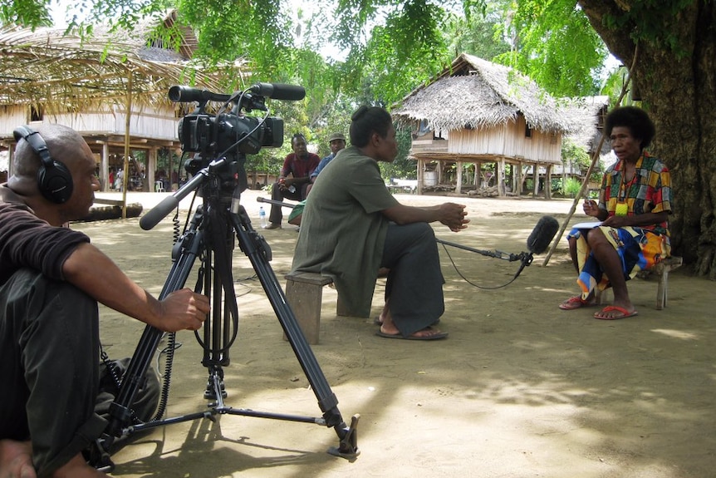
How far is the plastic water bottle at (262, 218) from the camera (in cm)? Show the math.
Edges: (261, 205), (263, 228)
Actual size across the line of sight ~ 38.3 cm
Apparent size = sqrt((263 - 261)**2 + (228 - 205)**2) = 23 px
Focal length ~ 640 px
Distance from the camera = focal length * actual size / apparent size = 640 * 38.3 / 23 = 1065.7 cm
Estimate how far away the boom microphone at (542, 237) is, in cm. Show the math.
Edges: (553, 217), (531, 253)
Actual size across the line of sight ~ 32.5 cm
Apparent size = sqrt((553 - 531)**2 + (253 - 217)**2) = 42 px
Distance from the camera = focal length * actual size / apparent size = 640 * 32.5 / 42 = 495.2 cm
